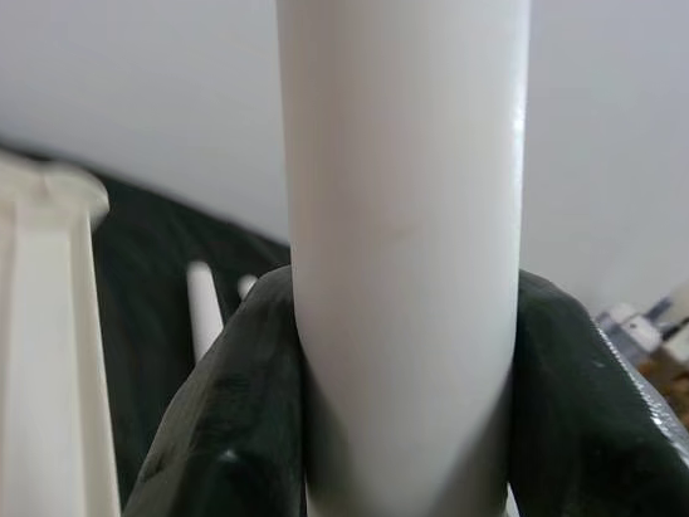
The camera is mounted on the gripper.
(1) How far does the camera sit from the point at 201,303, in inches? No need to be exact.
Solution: 18 inches.
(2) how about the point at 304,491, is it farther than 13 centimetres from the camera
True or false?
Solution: False.
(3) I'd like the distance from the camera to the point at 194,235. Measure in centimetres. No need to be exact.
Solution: 53 centimetres.
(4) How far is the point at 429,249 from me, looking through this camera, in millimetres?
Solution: 60 millimetres.
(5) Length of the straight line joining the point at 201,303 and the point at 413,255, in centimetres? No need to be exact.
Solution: 42 centimetres.
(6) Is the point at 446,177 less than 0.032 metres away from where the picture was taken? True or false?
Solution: False.
